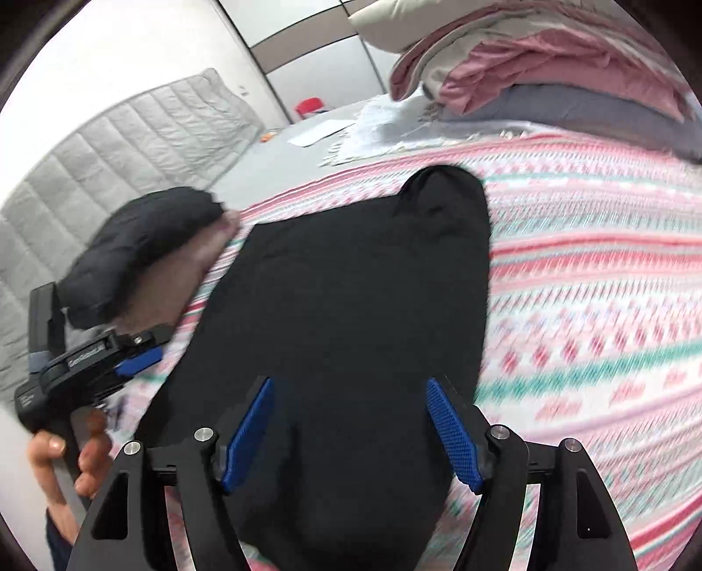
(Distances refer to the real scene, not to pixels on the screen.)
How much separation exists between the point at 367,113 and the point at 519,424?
100.6cm

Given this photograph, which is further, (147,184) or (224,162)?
(224,162)

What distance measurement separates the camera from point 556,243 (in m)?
0.239

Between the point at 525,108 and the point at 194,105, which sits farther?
the point at 194,105

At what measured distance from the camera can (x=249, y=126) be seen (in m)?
1.193

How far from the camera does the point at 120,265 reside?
0.297m

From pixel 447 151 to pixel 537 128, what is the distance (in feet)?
0.758

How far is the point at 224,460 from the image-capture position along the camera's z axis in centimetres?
6.3

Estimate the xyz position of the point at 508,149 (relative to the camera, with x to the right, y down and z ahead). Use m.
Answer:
(0.294, -0.295, 0.386)

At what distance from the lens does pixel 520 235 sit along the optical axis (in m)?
0.266

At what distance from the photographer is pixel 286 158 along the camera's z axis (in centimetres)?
76.1

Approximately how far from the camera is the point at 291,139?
37.06 inches

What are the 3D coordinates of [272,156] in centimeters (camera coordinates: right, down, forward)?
(-29.1, -55.0, 85.6)

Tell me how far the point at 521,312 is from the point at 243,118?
161.2cm

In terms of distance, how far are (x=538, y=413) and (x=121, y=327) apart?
54.2 centimetres

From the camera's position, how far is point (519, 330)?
20.8 centimetres

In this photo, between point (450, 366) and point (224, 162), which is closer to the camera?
point (450, 366)

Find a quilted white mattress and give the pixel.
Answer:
[123,145]
